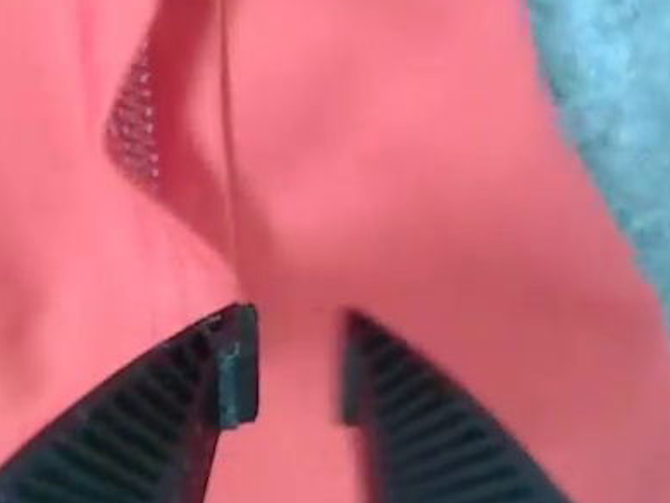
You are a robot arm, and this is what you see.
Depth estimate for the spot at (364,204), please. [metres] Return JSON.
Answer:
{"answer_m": 0.132}
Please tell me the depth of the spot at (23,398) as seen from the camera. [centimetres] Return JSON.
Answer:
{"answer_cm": 14.5}
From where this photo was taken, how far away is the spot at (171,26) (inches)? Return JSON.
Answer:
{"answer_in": 4.7}
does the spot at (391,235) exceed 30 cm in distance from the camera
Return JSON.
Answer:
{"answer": false}
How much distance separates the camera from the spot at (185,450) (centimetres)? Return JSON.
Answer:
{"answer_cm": 9.9}
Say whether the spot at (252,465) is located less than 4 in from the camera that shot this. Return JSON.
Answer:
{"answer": false}
